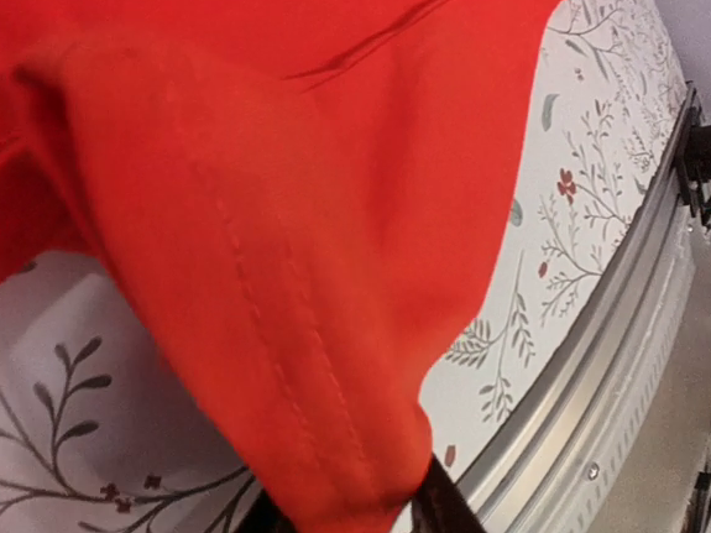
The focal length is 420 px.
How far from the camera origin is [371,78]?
4.63 inches

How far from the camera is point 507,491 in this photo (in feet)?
0.513

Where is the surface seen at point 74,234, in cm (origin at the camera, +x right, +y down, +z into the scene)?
(-6.1, -0.6, 7.7)

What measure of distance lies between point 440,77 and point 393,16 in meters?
0.027

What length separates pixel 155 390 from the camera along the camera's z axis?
87mm

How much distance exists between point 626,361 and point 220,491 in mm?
241

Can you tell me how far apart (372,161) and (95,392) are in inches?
3.65

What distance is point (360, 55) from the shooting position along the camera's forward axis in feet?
0.382

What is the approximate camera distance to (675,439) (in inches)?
12.55

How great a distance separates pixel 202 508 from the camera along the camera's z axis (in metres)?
0.091

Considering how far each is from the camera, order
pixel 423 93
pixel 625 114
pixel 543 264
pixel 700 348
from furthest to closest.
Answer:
pixel 700 348
pixel 625 114
pixel 543 264
pixel 423 93

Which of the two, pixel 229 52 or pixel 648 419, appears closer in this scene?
pixel 229 52

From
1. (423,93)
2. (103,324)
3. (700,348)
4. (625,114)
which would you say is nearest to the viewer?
(103,324)

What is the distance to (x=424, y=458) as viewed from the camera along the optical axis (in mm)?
81

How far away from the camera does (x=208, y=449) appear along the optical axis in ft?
0.305

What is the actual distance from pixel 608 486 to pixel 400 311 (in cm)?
22.7

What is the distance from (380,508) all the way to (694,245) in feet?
1.472

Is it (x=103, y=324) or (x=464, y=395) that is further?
(x=464, y=395)

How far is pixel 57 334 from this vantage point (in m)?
0.075

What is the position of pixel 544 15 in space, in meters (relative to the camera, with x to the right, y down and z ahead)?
(0.100, -0.132, 0.180)

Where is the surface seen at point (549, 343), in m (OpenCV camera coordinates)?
(0.086, 0.035, 0.172)

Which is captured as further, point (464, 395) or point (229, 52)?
point (464, 395)

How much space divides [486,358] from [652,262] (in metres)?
0.204
